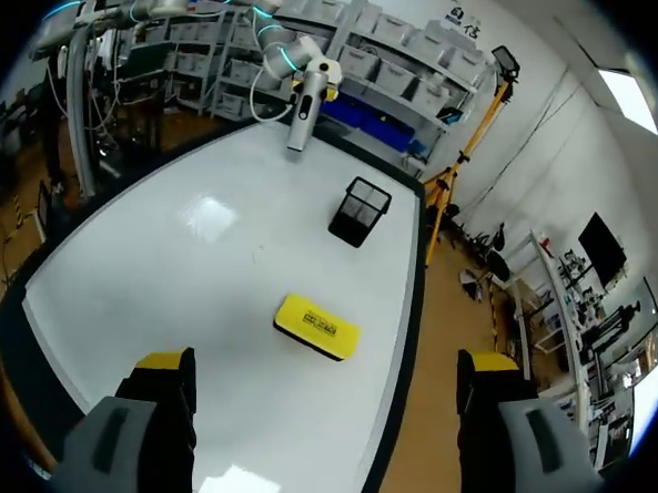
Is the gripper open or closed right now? The gripper is open, with its two fingers spread wide apart.
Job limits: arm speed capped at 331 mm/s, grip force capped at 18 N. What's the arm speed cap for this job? 331 mm/s
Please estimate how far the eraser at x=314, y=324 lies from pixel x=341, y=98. approx. 223.3 cm
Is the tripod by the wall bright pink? No, it's yellow-orange.
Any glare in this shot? Yes, bright reflections on the white tabletop.
